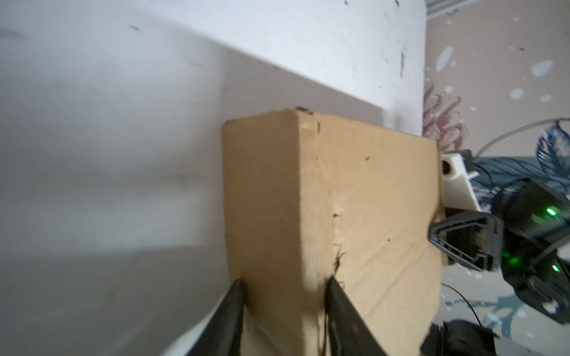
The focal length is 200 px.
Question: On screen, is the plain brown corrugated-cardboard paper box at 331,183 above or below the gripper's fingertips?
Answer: The plain brown corrugated-cardboard paper box at 331,183 appears above the gripper's fingertips in the picture.

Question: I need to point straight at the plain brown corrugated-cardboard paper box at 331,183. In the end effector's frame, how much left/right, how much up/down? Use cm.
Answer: In the gripper's frame, pointing the fingers straight at the plain brown corrugated-cardboard paper box at 331,183 calls for a shift of 2.2 cm right and 4.5 cm up.

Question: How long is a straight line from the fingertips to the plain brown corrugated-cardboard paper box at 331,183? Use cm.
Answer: The distance from the fingertips to the plain brown corrugated-cardboard paper box at 331,183 is 5.2 cm.

